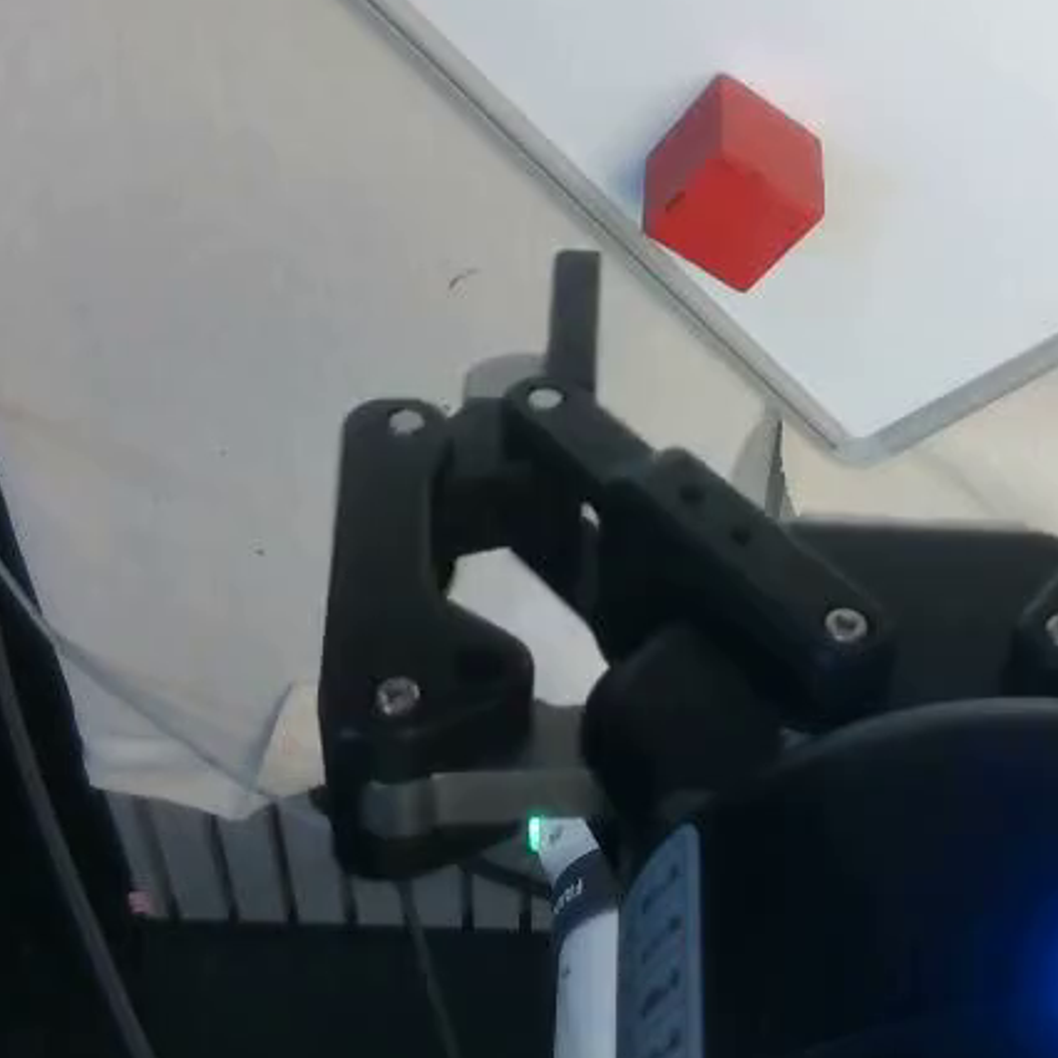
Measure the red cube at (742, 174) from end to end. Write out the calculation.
Actual size ≈ 6.7 cm
Endpoints: (684, 257), (784, 115)
Apparent size = √((784 − 684)² + (257 − 115)²) = 174 px
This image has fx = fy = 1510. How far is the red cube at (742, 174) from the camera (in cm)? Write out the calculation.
Distance = focal length × actual size / apparent size = 1510 × 6.7 / 174 = 58.1 cm
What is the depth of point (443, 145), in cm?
60.7
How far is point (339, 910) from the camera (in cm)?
105.2
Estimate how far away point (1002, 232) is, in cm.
62.7
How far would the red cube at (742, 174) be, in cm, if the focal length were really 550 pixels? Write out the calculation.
Distance = focal length × actual size / apparent size = 550 × 6.7 / 174 = 21.2 cm
